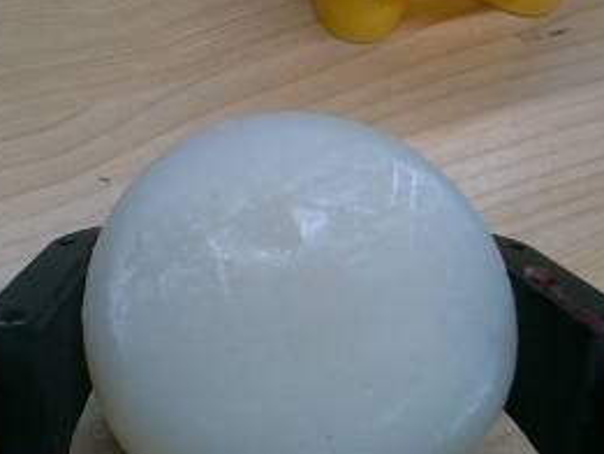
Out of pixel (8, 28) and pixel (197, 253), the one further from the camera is pixel (8, 28).
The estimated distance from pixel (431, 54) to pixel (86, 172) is eleven centimetres.
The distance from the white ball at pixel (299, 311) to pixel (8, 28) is fourteen centimetres.
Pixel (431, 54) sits seventeen centimetres from the camera.
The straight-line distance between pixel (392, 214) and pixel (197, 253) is three centimetres.
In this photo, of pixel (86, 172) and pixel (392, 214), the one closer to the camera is pixel (392, 214).
